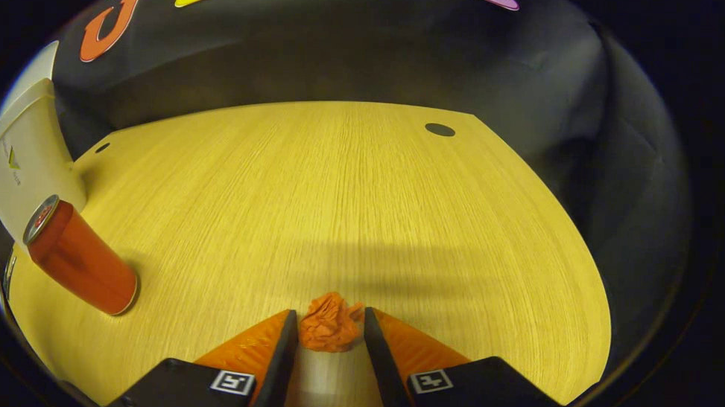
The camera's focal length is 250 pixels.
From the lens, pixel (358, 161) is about 30 cm away.
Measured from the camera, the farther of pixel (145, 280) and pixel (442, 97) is pixel (442, 97).
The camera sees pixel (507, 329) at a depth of 14 cm.
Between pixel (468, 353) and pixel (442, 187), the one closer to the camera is pixel (468, 353).
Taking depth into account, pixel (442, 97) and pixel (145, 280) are 64 cm apart.
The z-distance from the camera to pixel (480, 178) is 30 cm.
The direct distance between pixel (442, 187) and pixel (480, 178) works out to 7 cm.
